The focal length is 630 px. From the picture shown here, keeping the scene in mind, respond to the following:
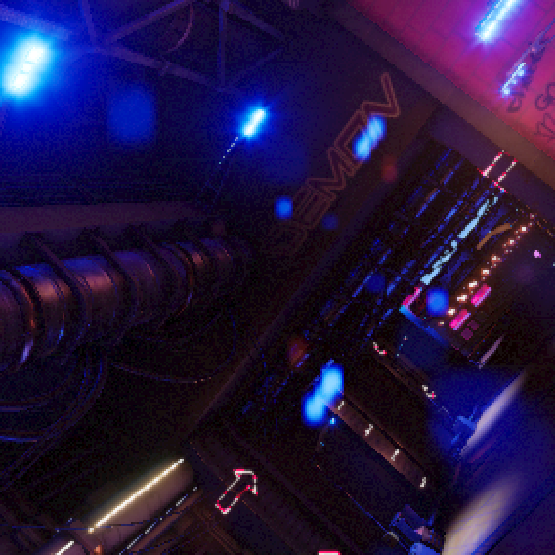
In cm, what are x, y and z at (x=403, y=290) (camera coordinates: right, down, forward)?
(644, 55, 3080)

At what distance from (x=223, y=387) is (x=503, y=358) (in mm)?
28844

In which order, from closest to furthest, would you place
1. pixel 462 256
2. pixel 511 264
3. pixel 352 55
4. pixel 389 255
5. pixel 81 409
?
pixel 81 409 < pixel 352 55 < pixel 389 255 < pixel 462 256 < pixel 511 264

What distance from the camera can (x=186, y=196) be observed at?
19.9 m

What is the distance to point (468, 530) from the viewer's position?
860 inches

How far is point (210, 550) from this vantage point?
20.3 meters

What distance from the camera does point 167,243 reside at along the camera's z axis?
1557 cm

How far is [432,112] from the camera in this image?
53.0 feet

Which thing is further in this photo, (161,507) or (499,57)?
(161,507)

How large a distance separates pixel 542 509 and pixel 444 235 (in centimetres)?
947

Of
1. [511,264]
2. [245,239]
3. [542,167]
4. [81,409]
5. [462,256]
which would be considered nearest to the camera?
[81,409]

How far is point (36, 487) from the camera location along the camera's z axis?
18.8 metres

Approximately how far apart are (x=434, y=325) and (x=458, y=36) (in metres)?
55.7

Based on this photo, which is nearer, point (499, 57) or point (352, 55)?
point (499, 57)

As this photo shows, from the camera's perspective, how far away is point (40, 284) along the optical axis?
11388 mm

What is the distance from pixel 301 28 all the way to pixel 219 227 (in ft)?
20.3

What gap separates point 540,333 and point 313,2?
29.2m

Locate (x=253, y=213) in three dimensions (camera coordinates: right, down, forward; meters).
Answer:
(-0.62, -1.97, 18.89)

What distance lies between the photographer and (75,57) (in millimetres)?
17560

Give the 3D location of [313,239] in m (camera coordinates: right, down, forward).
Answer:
(1.14, -1.16, 18.05)

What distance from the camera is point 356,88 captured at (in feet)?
56.0

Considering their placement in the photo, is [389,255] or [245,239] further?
[389,255]

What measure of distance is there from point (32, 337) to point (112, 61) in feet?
32.7
